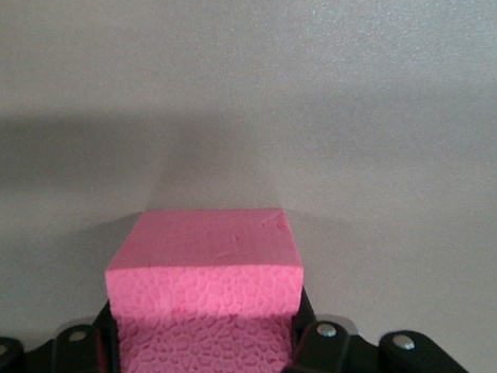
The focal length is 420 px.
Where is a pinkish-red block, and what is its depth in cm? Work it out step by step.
Location: (204, 284)
Endpoints: (111, 304), (298, 302)
Size in pixels = √((298 − 111)² + (304 − 302)²) = 187 px
Physical size ≈ 5.5 cm
Depth = focal length × physical size ÷ size in pixels = 420 × 5.5 ÷ 187 = 12.4 cm
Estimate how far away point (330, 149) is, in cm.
17.9
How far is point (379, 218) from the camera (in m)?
0.184
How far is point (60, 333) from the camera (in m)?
0.114
